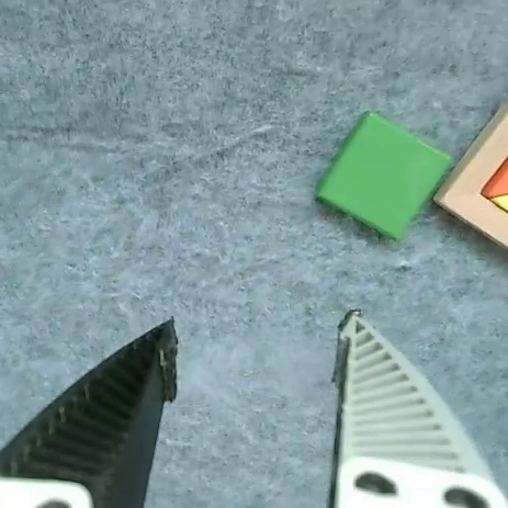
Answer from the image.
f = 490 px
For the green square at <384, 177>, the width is 36 mm.
